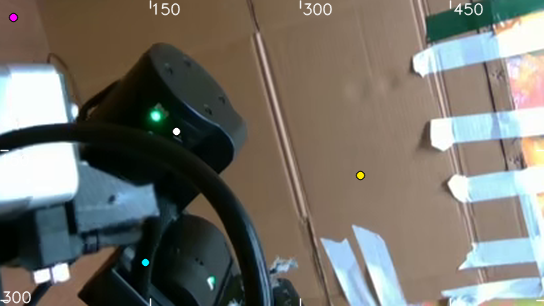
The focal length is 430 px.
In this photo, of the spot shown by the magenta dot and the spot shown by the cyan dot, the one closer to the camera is the spot shown by the cyan dot.
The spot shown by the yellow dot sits 85.0 cm from the camera.
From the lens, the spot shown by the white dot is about 21.0 cm away.
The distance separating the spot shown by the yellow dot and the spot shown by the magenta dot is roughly 74.3 cm.
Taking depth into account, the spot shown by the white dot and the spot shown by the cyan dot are 7.0 cm apart.
